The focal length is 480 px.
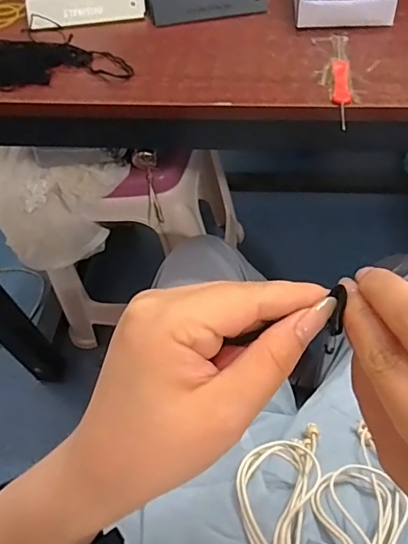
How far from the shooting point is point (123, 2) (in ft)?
1.845

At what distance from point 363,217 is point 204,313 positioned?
1348 mm

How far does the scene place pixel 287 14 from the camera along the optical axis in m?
0.529

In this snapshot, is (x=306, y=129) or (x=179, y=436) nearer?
(x=179, y=436)

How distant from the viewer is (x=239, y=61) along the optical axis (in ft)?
1.570

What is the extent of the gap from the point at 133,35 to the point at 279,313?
0.462m

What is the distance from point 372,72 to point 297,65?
0.239 ft

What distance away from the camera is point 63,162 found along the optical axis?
30.13 inches

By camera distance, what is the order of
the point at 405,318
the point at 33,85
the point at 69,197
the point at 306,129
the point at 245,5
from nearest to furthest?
the point at 405,318 → the point at 33,85 → the point at 245,5 → the point at 69,197 → the point at 306,129

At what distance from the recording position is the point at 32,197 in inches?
29.76

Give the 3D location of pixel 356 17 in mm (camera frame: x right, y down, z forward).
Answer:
(161, -268, 491)

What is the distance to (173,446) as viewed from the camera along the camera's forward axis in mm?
159

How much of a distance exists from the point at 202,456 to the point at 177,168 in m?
0.683

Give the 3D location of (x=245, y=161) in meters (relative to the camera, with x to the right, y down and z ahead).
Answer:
(0.120, -0.310, 1.332)

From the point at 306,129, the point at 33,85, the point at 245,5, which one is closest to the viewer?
the point at 33,85

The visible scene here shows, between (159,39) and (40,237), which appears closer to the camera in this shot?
(159,39)

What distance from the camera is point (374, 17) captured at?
489 mm

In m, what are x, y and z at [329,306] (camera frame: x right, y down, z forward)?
(0.047, 0.013, 0.174)

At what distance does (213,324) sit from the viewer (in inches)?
6.33

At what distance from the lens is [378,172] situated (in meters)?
1.394

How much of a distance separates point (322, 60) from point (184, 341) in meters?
0.401

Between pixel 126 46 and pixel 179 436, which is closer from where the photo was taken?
pixel 179 436

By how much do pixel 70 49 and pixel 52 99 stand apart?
0.077m
